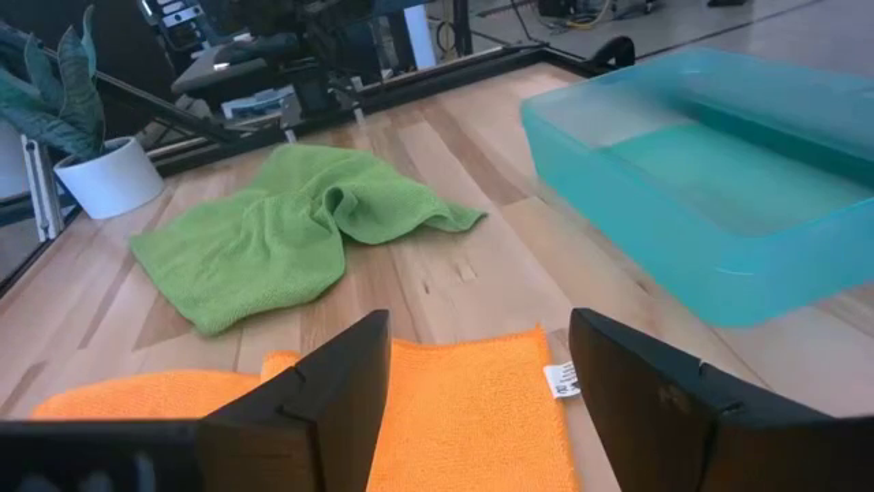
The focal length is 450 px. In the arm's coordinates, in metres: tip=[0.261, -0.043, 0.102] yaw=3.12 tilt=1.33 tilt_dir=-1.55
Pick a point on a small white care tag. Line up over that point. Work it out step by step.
Small white care tag: at (563, 381)
Spot straight below the gripper: below the image
Gap right in the image ~ 0.033 m
Gap up in the image ~ 0.072 m
Image right, in the arm's axes = (cos(yaw), sin(yaw)) = (cos(3.12), sin(3.12)) = (-1.000, 0.022)
Image up, in the arm's axes = (-sin(yaw), cos(yaw)) = (-0.022, -1.000)
Move = gap right * image right + gap up * image up = 0.033 * (-1.000, 0.022) + 0.072 * (-0.022, -1.000) = (-0.035, -0.071) m
Goal = tip + move = (0.261, -0.043) + (-0.035, -0.071) = (0.226, -0.114) m
Distance to move = sqrt((-0.035)**2 + (-0.071)**2) = 0.079 m
Lined up before moving (within 0.02 m)? 0.079 >= 0.02, so no
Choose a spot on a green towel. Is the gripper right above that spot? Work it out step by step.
Green towel: at (243, 258)
Spot straight below the gripper: below the image
Gap right in the image ~ -0.217 m
Gap up in the image ~ 0.251 m
Image right, in the arm's axes = (cos(yaw), sin(yaw)) = (cos(3.12), sin(3.12)) = (-1.000, 0.022)
Image up, in the arm's axes = (-sin(yaw), cos(yaw)) = (-0.022, -1.000)
Move = gap right * image right + gap up * image up = -0.217 * (-1.000, 0.022) + 0.251 * (-0.022, -1.000) = (0.211, -0.256) m
Goal = tip + move = (0.261, -0.043) + (0.211, -0.256) = (0.472, -0.299) m
Distance to move = sqrt(0.211**2 + (-0.256)**2) = 0.332 m
Lined up (within 0.02 m)? 0.332 >= 0.02, so no
